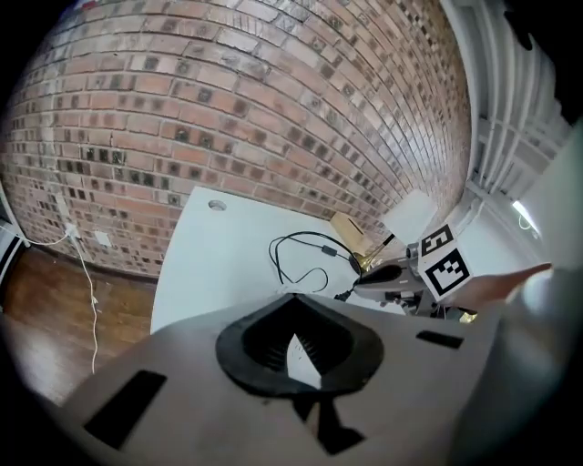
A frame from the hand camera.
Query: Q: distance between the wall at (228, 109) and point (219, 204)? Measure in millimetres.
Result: 289 millimeters
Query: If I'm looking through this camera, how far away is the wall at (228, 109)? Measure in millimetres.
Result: 300 millimeters
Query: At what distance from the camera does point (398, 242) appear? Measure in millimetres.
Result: 1550 millimeters
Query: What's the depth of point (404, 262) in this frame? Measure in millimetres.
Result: 206 millimeters
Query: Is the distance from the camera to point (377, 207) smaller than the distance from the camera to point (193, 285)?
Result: no
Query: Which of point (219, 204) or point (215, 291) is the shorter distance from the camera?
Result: point (215, 291)
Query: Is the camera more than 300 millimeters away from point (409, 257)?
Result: no
